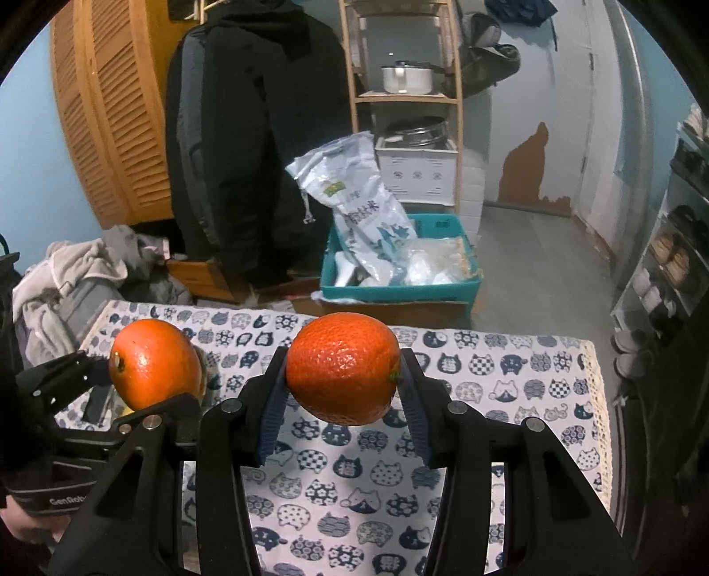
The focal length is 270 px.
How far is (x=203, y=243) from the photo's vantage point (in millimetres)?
733

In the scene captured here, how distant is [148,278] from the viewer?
0.88 m

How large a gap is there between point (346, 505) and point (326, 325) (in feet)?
1.01

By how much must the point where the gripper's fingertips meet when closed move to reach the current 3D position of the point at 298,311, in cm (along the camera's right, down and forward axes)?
(-13.6, 3.8, 69.6)

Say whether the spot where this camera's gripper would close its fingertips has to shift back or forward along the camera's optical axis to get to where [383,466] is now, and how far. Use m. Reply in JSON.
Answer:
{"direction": "forward", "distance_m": 0.174}

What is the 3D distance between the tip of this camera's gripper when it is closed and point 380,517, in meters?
0.28

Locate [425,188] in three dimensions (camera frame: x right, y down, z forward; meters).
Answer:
(0.230, -0.273, 0.704)

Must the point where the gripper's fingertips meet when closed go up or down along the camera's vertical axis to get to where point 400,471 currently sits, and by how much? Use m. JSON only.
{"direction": "down", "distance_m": 0.207}

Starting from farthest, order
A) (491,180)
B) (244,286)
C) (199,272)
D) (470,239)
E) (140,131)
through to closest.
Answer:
(491,180) → (470,239) → (244,286) → (199,272) → (140,131)

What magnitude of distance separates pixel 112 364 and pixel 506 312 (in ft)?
3.53

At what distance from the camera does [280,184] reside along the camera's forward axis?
644mm

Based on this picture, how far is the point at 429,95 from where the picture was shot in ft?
1.83

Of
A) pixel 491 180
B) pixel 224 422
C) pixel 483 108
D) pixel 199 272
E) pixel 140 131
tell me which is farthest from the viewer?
pixel 491 180

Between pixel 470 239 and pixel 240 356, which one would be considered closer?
pixel 240 356

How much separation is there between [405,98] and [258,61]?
0.38m

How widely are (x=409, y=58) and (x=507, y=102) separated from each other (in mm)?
750

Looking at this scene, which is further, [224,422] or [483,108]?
[483,108]

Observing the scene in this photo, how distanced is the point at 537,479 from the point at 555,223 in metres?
1.81

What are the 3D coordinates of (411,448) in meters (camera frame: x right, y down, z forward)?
(0.094, 0.220, 0.317)

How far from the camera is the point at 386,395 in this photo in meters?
0.09

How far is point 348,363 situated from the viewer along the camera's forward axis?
0.09m

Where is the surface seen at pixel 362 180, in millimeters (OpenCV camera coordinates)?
(46, -254, 619)

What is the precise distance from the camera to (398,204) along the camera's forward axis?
0.68 m

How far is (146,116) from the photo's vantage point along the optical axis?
54.4 centimetres

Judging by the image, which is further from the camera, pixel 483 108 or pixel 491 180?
pixel 491 180

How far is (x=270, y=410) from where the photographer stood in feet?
0.26

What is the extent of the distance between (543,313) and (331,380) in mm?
1093
